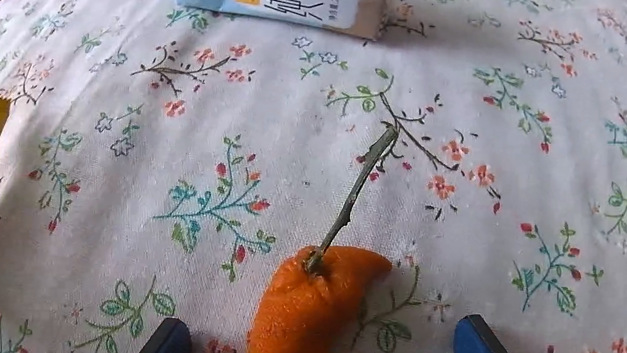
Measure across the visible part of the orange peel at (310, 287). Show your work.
Physical span ≈ 2.9 cm
Opposite edges: (274, 272), (360, 309)
Span in the image = √((360 - 274)² + (309 - 272)²) = 94 px
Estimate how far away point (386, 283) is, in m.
0.120
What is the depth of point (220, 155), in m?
0.135
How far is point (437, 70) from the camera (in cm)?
15.4
